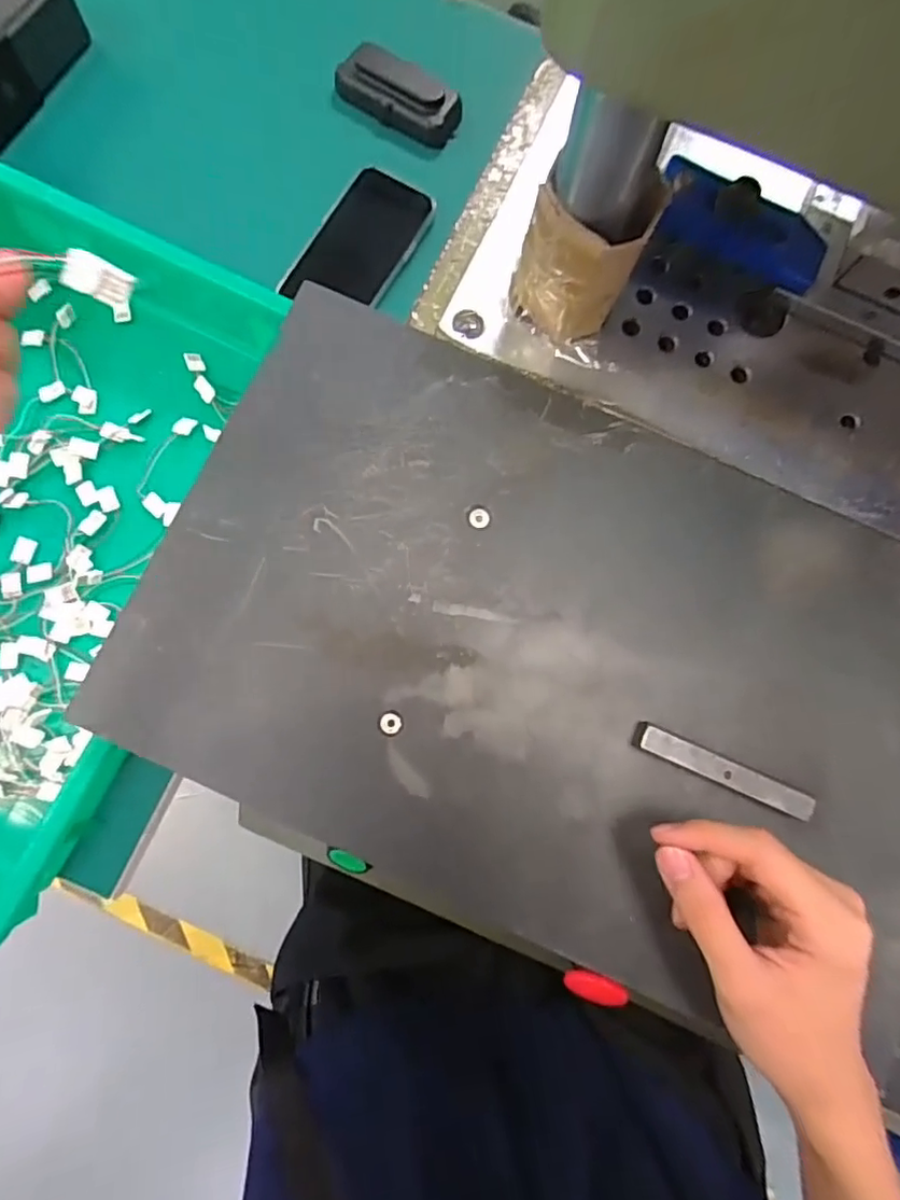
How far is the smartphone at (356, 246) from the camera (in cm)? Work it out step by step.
Edge pixels: (381, 171), (291, 299)
Physical span across the line of sight ≈ 12.6 cm
Span in the image = √((381 - 291)² + (299 - 171)²) = 156 px
Focal length ≈ 620 px
Depth = focal length × physical span / span in the image = 620 × 12.6 / 156 = 50.1 cm
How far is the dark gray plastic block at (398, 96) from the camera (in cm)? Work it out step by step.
Edge pixels: (341, 62), (459, 127)
Physical span across the line of sight ≈ 11.3 cm
Span in the image = √((459 - 341)² + (127 - 62)²) = 135 px
Depth = focal length × physical span / span in the image = 620 × 11.3 / 135 = 51.9 cm
